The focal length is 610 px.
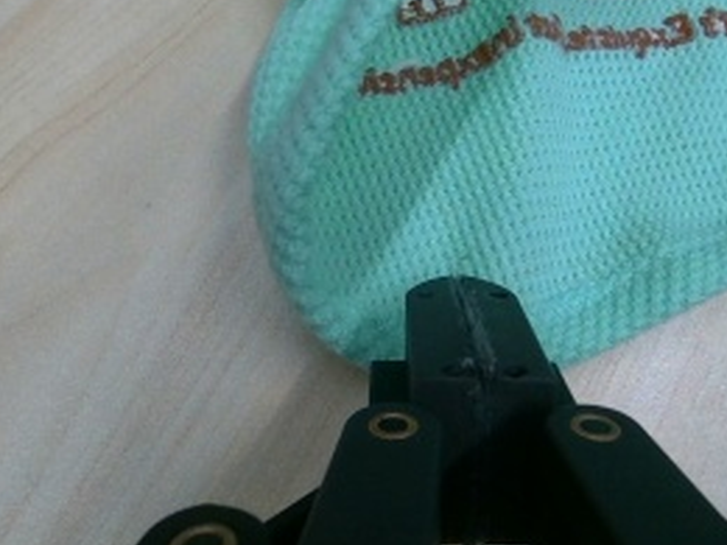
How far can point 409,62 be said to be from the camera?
0.355ft

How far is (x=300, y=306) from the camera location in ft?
0.33

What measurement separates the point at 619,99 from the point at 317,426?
81mm

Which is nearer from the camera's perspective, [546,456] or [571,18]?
[546,456]

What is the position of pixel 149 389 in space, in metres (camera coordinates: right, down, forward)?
(-0.038, 0.021, 0.110)

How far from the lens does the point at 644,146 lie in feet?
0.35

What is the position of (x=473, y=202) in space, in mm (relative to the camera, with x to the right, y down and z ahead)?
(18, -11, 98)

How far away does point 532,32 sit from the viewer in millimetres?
106

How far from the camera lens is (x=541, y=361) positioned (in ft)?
0.25

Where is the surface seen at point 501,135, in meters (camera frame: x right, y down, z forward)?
(0.023, -0.022, 0.099)

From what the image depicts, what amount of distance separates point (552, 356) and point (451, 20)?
0.207ft

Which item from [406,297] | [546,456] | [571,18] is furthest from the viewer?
[571,18]

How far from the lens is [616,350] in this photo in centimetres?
10.1

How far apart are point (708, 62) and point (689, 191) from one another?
0.101 feet

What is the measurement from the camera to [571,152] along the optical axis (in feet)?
0.34

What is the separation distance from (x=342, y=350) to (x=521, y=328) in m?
0.03

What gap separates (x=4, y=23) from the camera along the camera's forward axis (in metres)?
0.13

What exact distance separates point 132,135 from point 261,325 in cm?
4.7

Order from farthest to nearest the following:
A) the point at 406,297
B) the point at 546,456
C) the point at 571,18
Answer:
the point at 571,18
the point at 406,297
the point at 546,456

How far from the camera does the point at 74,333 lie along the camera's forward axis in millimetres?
113

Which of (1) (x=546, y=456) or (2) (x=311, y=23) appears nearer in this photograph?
(1) (x=546, y=456)

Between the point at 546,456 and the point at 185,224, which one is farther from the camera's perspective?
the point at 185,224
